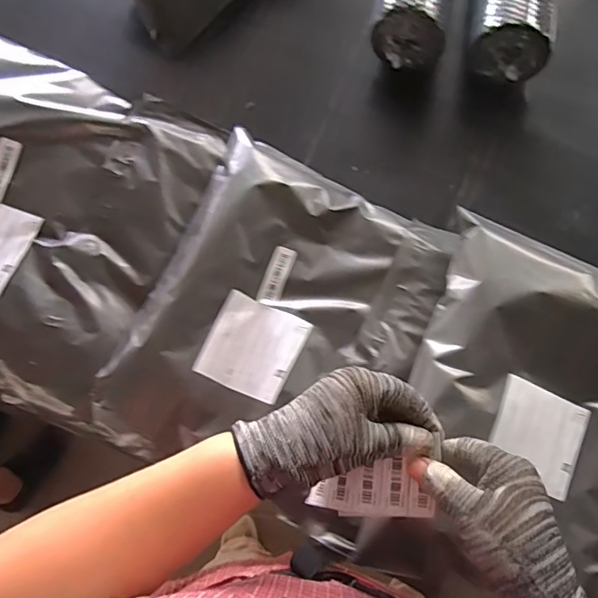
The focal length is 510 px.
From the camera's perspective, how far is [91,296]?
0.60 metres

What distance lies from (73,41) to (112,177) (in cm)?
26.6

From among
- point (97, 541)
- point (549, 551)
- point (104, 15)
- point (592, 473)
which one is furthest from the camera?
point (104, 15)

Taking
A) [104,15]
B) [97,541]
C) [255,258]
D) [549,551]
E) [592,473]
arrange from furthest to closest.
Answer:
[104,15], [255,258], [592,473], [97,541], [549,551]

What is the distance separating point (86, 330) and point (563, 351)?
51.4 cm

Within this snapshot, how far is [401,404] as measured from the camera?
0.36 meters

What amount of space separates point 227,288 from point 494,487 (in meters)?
0.36

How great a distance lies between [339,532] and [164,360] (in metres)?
0.26

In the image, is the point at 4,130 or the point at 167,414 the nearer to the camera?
the point at 167,414

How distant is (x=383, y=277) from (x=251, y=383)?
18.8cm

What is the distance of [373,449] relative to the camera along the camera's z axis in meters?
0.35

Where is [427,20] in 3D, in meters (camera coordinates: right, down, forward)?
(0.168, -0.345, 0.685)

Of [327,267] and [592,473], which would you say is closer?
[592,473]

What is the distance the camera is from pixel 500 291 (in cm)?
50.6

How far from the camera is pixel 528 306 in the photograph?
503mm

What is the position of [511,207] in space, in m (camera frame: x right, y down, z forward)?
(0.283, -0.116, 0.663)

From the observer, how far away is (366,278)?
58.5cm

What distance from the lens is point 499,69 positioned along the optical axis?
683 mm

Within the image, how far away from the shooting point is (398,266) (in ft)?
1.91

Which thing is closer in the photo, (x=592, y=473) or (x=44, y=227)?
(x=592, y=473)

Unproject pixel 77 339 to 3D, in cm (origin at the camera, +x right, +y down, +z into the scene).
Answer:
(-23.7, 5.0, 59.2)

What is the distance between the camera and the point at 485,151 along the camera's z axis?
2.317 feet

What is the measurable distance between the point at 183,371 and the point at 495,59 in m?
0.54
